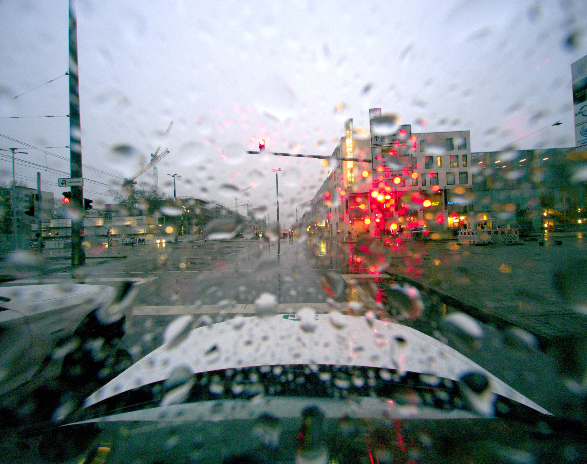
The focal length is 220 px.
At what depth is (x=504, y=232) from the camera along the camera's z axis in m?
15.3

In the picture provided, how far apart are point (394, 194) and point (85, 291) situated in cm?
4908

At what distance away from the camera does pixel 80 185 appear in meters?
10.7

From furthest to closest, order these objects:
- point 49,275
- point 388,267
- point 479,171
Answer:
point 479,171 → point 388,267 → point 49,275

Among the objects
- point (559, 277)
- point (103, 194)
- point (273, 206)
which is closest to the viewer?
point (559, 277)

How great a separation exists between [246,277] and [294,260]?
14.1 ft

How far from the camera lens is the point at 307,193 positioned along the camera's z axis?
57.1m

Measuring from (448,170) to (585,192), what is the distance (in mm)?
66339

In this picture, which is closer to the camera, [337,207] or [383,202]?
[383,202]

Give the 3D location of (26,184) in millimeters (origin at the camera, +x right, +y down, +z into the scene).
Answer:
(-12153, -2037, 9829)

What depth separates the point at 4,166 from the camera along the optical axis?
9366 mm

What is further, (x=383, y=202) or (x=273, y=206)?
(x=383, y=202)

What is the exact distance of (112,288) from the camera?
2890mm

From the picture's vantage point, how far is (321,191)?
5670cm

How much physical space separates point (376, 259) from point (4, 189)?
17.0 m

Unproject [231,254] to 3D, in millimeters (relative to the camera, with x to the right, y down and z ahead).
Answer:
(-4530, 1564, 14960)

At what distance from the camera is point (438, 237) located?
24208 mm

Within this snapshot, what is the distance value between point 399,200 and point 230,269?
1890 inches

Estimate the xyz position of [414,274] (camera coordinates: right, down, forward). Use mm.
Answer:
(3709, 1358, 6998)

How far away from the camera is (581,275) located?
18.3 ft

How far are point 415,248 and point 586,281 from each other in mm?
9920

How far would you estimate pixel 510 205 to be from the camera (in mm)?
18716

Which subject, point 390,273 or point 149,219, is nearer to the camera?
point 390,273
